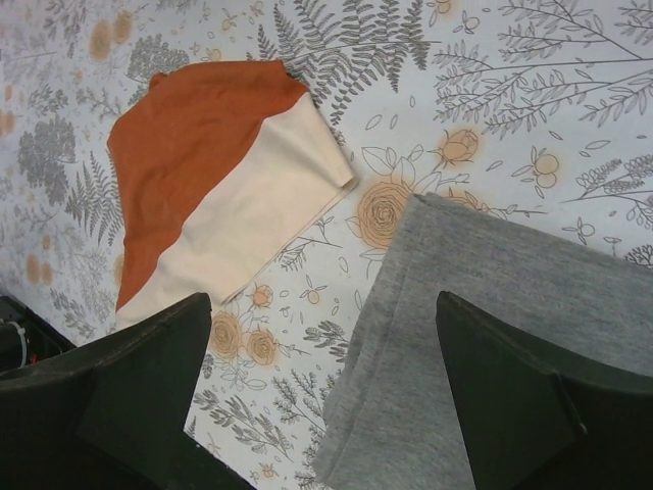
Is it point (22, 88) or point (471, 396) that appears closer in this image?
point (471, 396)

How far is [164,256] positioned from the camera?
34.9 cm

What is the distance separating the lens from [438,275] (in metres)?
0.186

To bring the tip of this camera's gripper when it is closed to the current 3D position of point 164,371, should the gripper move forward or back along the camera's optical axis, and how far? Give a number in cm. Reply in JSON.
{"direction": "back", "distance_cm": 4.3}

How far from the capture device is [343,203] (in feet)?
0.852

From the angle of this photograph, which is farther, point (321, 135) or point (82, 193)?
point (82, 193)

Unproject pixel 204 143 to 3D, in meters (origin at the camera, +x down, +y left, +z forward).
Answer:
(-0.081, 0.093, 0.305)

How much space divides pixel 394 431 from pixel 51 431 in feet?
0.581

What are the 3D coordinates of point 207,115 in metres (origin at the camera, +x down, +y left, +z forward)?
(-0.100, 0.090, 0.300)

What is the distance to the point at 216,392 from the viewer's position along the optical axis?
0.334 m

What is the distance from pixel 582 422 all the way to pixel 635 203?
15.6cm

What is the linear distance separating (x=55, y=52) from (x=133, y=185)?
26.3 centimetres

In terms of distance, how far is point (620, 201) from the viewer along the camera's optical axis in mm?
180

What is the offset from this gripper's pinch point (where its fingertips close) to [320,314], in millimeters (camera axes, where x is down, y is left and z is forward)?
(25, 3, 124)

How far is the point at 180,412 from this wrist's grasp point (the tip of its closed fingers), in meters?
0.060

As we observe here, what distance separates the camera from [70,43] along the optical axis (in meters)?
0.437

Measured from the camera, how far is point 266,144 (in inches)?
11.22

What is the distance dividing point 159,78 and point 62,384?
1.093 feet

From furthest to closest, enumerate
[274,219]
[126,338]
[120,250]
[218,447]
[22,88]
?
[22,88]
[120,250]
[218,447]
[274,219]
[126,338]

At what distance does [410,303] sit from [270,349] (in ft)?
0.484

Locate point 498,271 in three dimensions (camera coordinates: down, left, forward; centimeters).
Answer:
(1.0, -7.8, 18.2)

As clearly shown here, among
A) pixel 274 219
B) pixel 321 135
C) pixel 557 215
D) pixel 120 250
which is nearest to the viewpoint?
pixel 557 215

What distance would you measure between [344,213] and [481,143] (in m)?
0.091

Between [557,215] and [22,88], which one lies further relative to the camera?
[22,88]

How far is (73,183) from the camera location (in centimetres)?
44.8

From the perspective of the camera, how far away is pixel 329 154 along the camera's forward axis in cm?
24.8

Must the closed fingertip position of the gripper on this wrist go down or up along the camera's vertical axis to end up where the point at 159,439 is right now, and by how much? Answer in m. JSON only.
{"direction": "down", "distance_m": 0.030}
